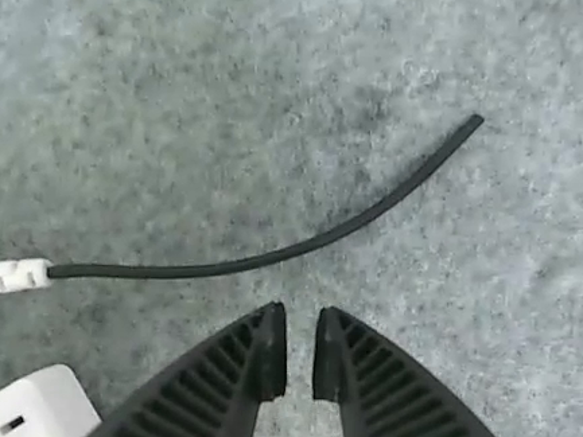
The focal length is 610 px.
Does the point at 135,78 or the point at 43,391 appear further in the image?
the point at 135,78

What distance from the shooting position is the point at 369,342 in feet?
0.377

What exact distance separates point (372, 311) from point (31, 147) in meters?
0.107

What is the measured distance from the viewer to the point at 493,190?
6.64 inches

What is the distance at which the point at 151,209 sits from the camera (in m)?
0.175

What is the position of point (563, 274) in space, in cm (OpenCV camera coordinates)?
(7.6, 1.6, 16.5)

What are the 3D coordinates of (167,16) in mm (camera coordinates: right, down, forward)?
(-35, -58, 179)

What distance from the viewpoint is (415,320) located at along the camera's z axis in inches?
6.59

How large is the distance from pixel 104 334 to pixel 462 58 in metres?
0.128

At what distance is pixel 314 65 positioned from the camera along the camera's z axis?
0.175m

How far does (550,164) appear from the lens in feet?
0.551

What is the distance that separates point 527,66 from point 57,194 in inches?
5.45

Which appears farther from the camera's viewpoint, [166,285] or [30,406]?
[166,285]

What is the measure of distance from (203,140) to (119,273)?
0.044 m

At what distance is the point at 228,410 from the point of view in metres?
0.098

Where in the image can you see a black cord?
(283, 250)

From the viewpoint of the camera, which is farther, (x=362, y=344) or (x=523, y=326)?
(x=523, y=326)

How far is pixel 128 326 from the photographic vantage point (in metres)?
0.173
